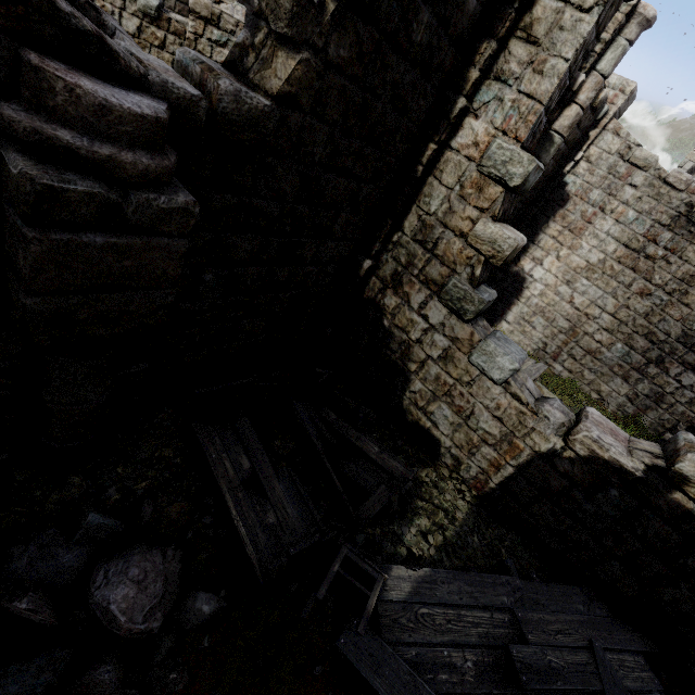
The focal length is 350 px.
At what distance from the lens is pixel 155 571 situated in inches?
126

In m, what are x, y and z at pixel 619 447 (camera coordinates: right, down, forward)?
(3.85, 1.42, 4.92)

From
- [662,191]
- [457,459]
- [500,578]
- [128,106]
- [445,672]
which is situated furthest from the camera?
[662,191]

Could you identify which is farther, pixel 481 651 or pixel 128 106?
pixel 481 651

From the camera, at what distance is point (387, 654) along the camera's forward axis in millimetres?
3502

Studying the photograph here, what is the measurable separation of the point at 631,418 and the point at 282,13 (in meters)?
14.7

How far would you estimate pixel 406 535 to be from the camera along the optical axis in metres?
4.99

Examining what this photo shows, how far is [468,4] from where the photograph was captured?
13.6ft

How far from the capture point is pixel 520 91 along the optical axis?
15.4ft

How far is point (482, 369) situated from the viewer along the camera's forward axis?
18.6ft

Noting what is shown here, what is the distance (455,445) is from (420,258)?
3394mm

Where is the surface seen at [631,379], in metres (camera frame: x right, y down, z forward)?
(9.86, 1.11, 12.07)

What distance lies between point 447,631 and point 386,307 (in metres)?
4.78

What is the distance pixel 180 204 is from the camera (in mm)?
2459

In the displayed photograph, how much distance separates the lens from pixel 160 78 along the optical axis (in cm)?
230

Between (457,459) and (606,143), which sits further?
(606,143)

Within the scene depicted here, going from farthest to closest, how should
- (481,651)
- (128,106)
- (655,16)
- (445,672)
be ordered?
(655,16) > (481,651) > (445,672) > (128,106)

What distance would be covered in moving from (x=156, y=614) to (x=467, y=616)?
3470mm

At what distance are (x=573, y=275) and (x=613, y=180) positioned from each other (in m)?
3.09

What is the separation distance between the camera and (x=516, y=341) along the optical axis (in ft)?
46.0

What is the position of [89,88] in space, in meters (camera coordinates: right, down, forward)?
(-1.38, -1.39, 1.86)

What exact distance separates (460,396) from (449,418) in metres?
0.50

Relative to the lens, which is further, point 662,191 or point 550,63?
point 662,191
